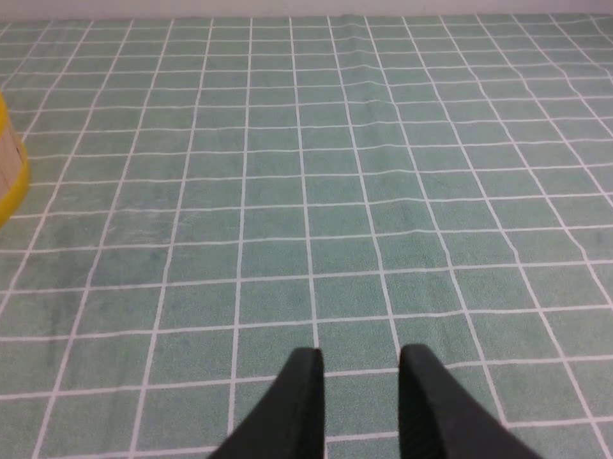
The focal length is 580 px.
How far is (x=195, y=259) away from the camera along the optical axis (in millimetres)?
407

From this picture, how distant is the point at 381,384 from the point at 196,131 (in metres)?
0.312

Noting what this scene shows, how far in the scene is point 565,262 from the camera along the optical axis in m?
0.397

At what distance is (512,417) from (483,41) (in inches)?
20.29

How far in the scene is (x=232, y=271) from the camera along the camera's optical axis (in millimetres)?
397

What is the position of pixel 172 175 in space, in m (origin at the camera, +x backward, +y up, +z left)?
(-0.487, 0.045, 0.110)

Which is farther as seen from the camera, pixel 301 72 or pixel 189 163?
pixel 301 72

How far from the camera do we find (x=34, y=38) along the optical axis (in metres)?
0.708

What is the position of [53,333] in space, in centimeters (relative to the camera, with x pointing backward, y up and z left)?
(-36.0, -6.3, 15.3)

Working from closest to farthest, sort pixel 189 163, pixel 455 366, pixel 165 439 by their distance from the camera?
pixel 165 439, pixel 455 366, pixel 189 163

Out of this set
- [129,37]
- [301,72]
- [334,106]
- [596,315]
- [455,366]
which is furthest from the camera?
[129,37]

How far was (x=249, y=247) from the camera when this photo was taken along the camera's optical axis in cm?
41.7

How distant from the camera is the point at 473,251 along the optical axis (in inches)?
16.05

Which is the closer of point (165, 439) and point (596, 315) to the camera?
point (165, 439)

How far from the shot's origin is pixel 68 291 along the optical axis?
1.270 ft

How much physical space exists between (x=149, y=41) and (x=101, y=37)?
0.192 feet

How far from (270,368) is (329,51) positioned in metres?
0.446

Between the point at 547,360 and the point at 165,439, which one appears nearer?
the point at 165,439

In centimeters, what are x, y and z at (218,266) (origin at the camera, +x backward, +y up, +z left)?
(-40.2, -2.6, 6.0)

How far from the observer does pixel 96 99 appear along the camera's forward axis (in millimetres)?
587

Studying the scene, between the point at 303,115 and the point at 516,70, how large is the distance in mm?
254

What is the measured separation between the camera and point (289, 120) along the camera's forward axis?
554 millimetres

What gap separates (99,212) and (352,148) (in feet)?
0.711
